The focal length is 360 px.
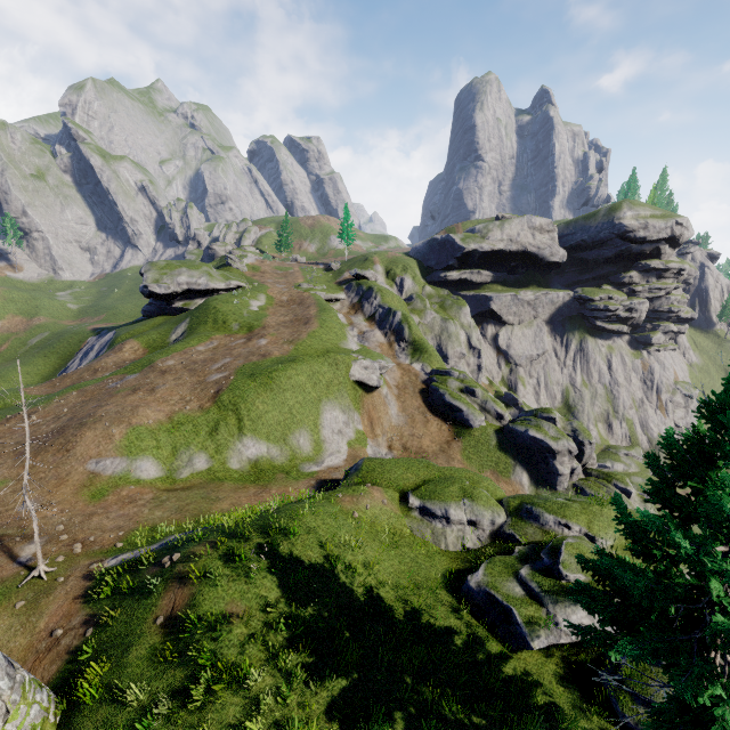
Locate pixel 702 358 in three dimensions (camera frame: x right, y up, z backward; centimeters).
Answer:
(6787, 126, -7350)

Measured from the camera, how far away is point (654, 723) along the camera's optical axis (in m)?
8.50

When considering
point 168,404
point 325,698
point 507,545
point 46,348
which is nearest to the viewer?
point 325,698

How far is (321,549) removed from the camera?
580 inches

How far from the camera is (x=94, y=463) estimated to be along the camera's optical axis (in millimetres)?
22031

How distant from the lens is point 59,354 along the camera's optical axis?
180 feet

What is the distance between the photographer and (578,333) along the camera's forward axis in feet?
216

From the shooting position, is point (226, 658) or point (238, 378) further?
point (238, 378)

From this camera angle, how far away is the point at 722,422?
7.80 meters

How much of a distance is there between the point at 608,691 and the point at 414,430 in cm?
2318

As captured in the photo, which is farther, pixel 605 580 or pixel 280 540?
pixel 280 540

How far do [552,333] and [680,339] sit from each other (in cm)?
2966

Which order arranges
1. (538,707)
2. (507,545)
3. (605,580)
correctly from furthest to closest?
1. (507,545)
2. (538,707)
3. (605,580)

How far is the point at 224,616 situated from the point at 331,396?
2029 centimetres

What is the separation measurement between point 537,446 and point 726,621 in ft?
84.2

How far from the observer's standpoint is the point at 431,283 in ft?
224

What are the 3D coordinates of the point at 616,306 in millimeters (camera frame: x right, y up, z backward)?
(43174, 10084, -62656)

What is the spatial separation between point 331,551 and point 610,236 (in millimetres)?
71434

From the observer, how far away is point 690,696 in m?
6.50

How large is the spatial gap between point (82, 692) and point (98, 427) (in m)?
16.6

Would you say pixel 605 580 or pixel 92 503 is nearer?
pixel 605 580

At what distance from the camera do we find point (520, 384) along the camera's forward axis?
204ft

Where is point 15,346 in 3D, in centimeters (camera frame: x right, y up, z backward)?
(-5747, 309, -6000)
